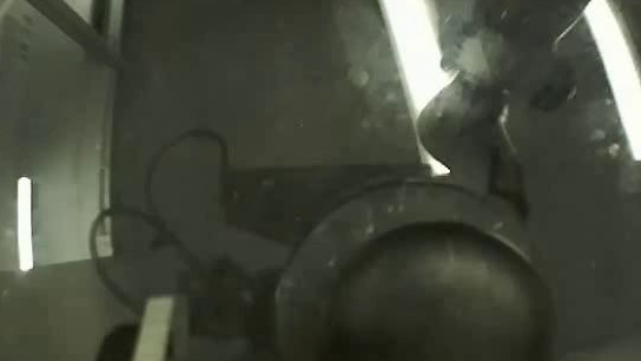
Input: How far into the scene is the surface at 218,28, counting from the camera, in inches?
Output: 8.1 in
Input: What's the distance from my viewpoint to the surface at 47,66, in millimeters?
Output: 200 mm
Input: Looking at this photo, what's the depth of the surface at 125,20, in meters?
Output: 0.203 m
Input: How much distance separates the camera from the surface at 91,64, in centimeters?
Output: 20.2 cm
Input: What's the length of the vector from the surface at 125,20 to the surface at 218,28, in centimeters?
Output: 2.2 cm
